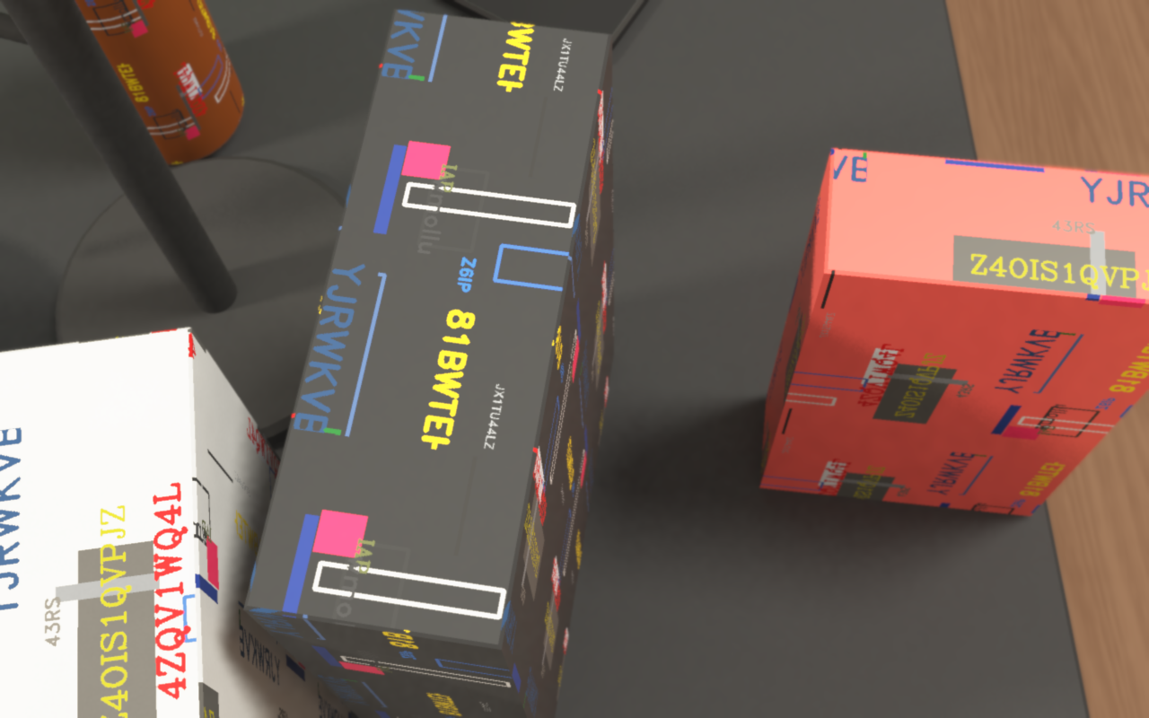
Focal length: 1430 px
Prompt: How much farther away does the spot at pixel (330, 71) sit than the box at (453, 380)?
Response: Around 27.6 cm.

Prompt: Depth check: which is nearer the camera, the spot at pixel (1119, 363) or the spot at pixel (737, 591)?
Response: The spot at pixel (1119, 363).

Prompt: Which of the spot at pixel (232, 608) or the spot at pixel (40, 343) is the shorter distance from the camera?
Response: The spot at pixel (232, 608).

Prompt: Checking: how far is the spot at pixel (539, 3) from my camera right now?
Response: Around 59.6 cm.

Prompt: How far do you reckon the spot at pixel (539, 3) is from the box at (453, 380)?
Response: Around 31.6 cm.

